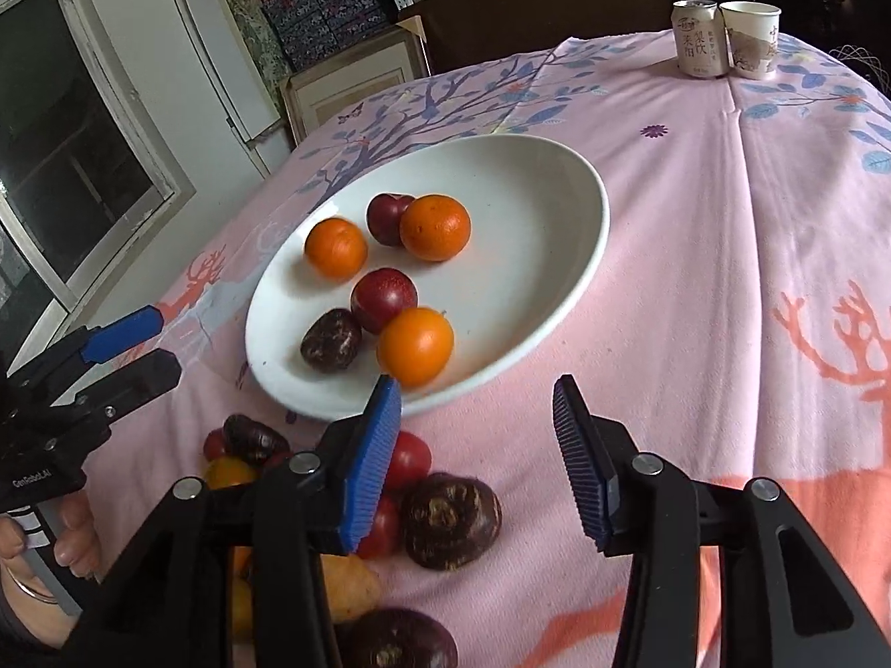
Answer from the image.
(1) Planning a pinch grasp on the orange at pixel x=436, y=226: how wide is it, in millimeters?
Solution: 46 mm wide.
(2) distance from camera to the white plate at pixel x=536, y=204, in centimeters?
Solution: Maybe 28.2 cm.
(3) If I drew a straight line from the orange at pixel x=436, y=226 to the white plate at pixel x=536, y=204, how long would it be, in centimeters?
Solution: Estimated: 7.5 cm.
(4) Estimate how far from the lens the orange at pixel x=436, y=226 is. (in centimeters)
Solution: 25.5 cm from the camera.
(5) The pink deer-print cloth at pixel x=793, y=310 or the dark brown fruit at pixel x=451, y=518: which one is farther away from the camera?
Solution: The pink deer-print cloth, it's more distant.
